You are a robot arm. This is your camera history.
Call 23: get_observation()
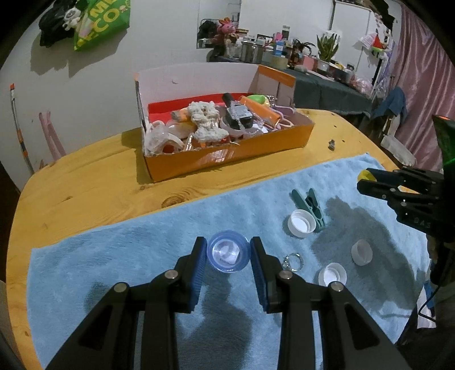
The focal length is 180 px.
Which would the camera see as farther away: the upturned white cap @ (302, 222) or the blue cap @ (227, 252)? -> upturned white cap
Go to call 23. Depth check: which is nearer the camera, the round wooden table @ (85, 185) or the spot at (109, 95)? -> round wooden table @ (85, 185)
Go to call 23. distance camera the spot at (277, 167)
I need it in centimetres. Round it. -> 26
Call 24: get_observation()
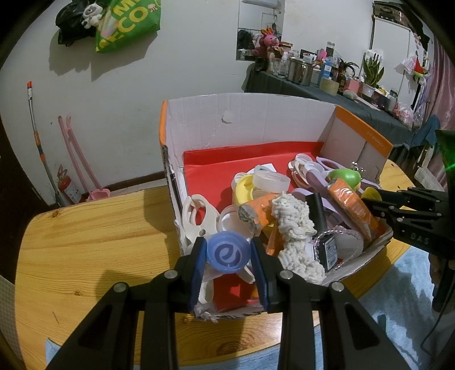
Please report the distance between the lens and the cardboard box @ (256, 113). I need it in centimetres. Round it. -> 22
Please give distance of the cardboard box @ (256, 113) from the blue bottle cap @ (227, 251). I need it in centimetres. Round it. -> 19
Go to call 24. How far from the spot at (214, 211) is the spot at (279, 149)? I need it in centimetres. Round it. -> 17
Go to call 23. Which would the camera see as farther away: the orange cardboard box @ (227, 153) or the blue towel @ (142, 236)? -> orange cardboard box
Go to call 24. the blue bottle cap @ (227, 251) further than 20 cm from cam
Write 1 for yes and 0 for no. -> 0
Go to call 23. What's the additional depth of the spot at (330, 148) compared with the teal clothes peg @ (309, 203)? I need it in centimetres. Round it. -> 12
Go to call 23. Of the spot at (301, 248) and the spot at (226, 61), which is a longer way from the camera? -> spot at (226, 61)
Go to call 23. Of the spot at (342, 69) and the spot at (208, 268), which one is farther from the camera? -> spot at (342, 69)
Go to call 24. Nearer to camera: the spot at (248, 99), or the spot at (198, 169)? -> spot at (248, 99)
